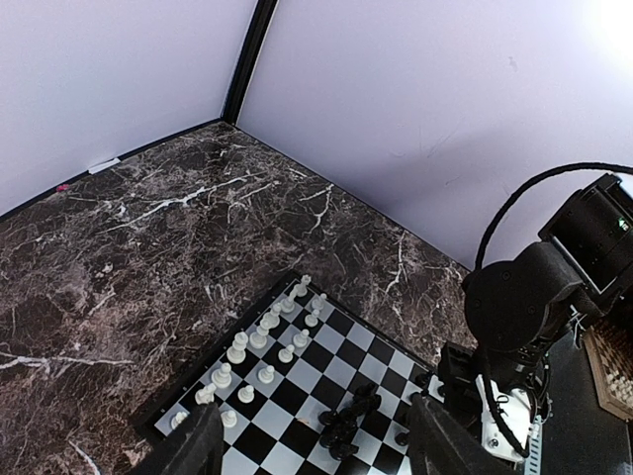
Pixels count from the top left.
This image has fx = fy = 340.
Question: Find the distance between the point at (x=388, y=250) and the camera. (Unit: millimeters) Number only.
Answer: 592

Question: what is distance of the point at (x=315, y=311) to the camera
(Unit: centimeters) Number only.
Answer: 40.6

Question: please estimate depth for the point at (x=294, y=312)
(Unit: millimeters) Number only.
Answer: 401

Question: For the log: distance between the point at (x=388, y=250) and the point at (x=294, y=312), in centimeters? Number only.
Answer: 25.7

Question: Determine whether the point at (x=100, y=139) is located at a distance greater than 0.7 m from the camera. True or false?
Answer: False.

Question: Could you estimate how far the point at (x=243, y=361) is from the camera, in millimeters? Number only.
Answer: 330

